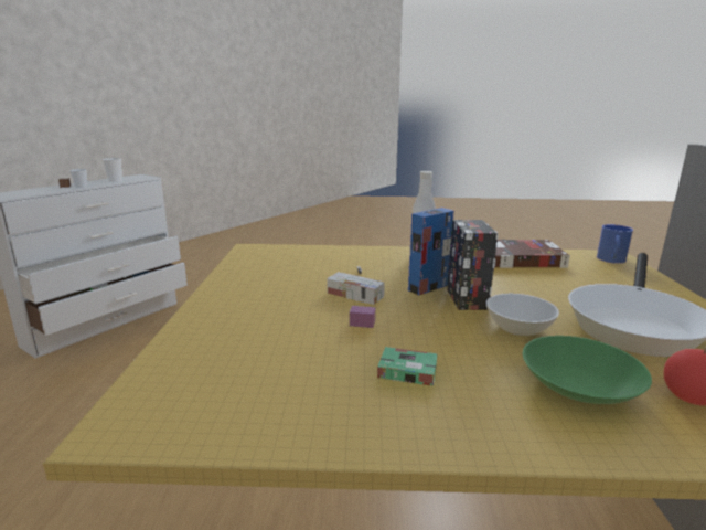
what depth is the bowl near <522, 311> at It's 36.5in away.
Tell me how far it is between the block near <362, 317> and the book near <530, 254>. 21.9in or so.
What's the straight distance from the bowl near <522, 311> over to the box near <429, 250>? Around 8.9in, point to point.
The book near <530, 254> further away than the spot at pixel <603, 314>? yep
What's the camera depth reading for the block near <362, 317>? It's about 34.8in away.
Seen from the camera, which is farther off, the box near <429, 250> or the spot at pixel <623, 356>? The box near <429, 250> is the farther one.
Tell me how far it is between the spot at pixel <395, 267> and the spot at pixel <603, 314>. ~18.9in
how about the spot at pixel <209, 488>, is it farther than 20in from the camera yep
